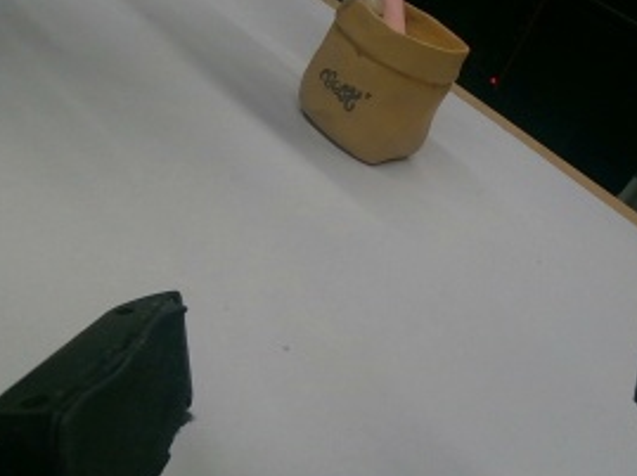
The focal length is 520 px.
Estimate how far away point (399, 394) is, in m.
0.191
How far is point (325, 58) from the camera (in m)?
0.299
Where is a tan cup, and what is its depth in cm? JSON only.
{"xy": [380, 76], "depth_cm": 28.0}
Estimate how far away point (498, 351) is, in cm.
23.1
